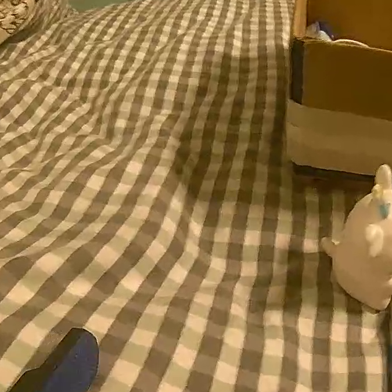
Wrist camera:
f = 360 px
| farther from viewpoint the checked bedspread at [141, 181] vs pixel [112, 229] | The checked bedspread at [141, 181] |
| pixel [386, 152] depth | 0.196 m |
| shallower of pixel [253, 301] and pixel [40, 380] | Pixel [40, 380] |
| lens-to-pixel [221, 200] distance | 0.239 m |
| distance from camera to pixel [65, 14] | 0.609 m |
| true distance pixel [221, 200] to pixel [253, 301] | 0.079 m |
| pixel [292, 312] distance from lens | 0.175 m |
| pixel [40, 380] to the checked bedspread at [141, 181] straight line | 0.159 m |
